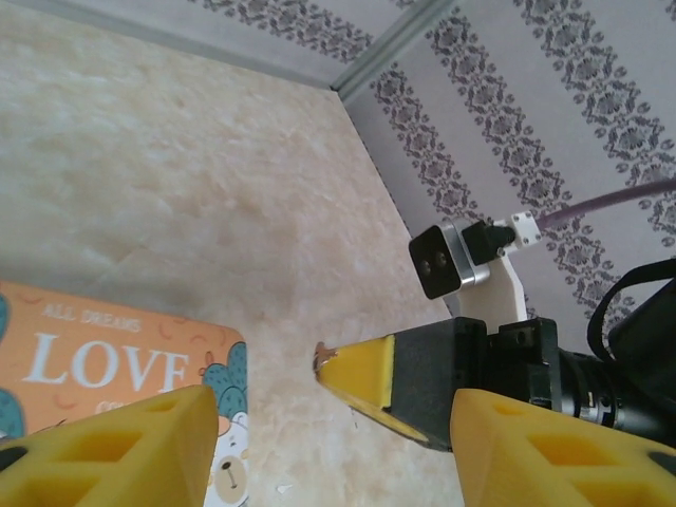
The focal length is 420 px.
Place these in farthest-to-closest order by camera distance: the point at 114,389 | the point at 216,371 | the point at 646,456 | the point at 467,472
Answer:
the point at 216,371 → the point at 114,389 → the point at 467,472 → the point at 646,456

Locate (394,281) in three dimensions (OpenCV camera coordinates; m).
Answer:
(0.094, 0.036, 0.620)

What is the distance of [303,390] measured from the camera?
1.348ft

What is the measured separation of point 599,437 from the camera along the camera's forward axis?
0.07 meters

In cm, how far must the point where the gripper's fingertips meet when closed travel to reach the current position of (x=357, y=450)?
37.0

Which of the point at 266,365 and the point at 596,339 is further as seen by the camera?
the point at 266,365

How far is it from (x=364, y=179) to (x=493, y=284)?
0.49m

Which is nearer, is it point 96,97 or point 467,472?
point 467,472

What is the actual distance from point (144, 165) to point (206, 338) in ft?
0.68

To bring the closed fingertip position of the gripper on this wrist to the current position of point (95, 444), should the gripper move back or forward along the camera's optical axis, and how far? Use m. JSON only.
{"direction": "back", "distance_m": 0.022}

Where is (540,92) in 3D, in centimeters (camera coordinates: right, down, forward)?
(32.4, -25.4, 63.7)

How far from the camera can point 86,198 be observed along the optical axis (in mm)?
339

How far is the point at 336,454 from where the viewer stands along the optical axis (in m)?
0.40

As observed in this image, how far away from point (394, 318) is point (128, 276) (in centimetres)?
35.6

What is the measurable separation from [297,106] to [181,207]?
321 mm

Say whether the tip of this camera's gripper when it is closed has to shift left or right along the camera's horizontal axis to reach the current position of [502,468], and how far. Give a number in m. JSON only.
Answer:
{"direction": "right", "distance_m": 0.028}

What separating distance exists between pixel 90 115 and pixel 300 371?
31.2 cm

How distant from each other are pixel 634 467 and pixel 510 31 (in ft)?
2.44

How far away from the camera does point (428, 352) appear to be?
0.20 meters

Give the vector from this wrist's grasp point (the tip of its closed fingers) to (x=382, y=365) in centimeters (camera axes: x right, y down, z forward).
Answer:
(2.3, 1.5, 9.5)

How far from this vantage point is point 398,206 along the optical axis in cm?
79.0

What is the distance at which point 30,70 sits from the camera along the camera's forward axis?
35.4cm

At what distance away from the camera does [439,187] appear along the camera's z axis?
29.60 inches

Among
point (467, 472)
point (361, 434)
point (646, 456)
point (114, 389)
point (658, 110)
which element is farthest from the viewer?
point (658, 110)

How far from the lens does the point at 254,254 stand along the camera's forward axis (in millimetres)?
445

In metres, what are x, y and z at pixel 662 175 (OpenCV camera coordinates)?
(0.456, -0.111, 0.564)
